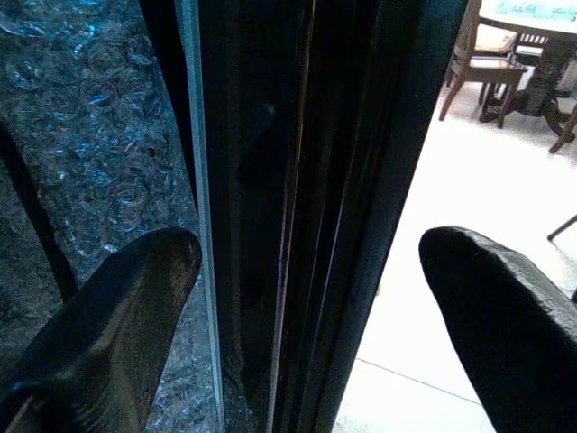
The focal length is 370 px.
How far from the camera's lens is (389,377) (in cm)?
91.2

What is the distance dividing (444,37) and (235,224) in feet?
0.257

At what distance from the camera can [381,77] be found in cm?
9.4

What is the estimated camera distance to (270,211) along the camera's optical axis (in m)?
0.115

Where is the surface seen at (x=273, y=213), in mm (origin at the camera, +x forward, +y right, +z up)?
(116, -5, 0)

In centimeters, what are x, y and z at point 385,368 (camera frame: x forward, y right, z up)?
(92.2, 24.0, -39.2)

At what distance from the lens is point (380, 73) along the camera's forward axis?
9.4 cm

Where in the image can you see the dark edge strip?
(297,181)

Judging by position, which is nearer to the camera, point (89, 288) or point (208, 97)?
point (89, 288)

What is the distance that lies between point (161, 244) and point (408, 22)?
0.261 feet

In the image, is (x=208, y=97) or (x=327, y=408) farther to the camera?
(x=327, y=408)

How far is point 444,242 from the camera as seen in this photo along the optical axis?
93mm

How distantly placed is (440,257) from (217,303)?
3.27 inches

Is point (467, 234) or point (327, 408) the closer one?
point (467, 234)

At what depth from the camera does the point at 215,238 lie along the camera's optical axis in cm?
12.1

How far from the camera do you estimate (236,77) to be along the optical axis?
8.9 centimetres

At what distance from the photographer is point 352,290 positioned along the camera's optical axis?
0.151 m

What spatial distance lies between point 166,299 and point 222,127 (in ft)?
0.151
